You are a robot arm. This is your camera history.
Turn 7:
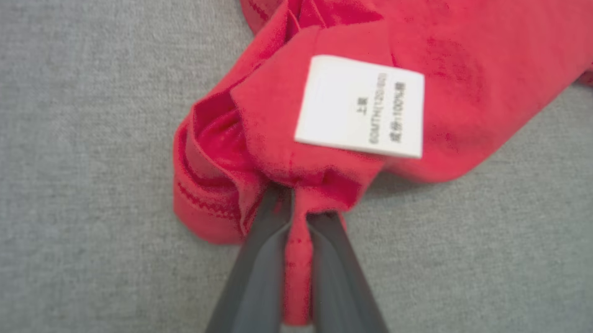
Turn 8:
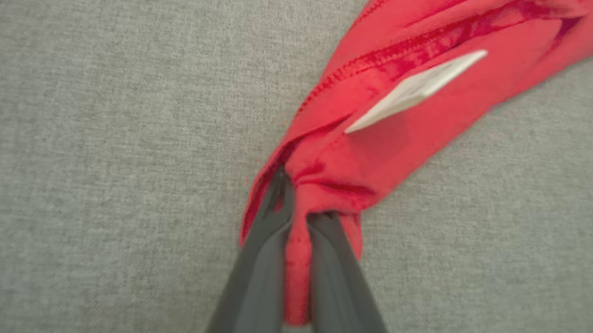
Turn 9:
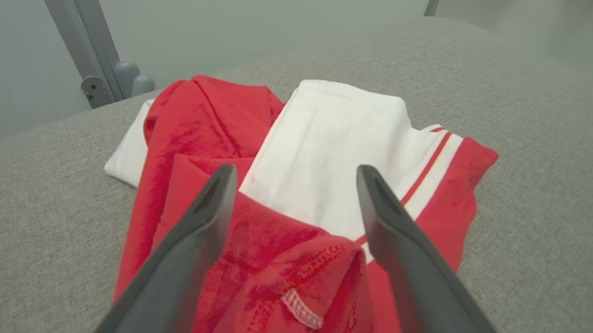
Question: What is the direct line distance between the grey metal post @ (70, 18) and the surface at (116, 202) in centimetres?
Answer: I get 42.8 centimeters.

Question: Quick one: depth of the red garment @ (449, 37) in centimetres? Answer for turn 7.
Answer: 13.2 centimeters, roughly.

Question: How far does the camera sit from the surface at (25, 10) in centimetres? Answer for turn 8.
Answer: The depth is 11.0 centimeters.

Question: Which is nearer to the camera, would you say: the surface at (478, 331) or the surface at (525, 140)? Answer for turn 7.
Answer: The surface at (478, 331).

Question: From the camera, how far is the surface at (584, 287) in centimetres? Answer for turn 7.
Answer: The depth is 14.5 centimeters.

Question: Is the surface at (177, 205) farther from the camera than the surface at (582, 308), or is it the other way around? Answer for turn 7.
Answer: I'd go with the surface at (582, 308).

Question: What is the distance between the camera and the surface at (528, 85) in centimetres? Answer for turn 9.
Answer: It's 33.9 centimeters away.

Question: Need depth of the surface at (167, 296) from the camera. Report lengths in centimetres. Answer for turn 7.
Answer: The camera is 10.0 centimeters from the surface at (167, 296).

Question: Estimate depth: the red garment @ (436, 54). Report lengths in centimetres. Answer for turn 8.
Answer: Depth: 13.3 centimeters.

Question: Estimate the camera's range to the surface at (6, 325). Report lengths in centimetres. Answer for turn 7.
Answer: The depth is 8.7 centimeters.

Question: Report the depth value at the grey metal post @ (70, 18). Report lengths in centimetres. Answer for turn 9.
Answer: Its depth is about 44.4 centimeters.

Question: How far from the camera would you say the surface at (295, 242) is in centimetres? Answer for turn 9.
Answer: 13.2 centimeters from the camera.

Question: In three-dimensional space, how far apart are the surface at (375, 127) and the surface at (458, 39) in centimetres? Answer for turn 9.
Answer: Around 32.1 centimeters.

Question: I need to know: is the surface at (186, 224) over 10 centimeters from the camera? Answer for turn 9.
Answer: no

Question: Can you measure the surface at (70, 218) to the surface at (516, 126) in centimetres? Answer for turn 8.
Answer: 18.8 centimeters or so.

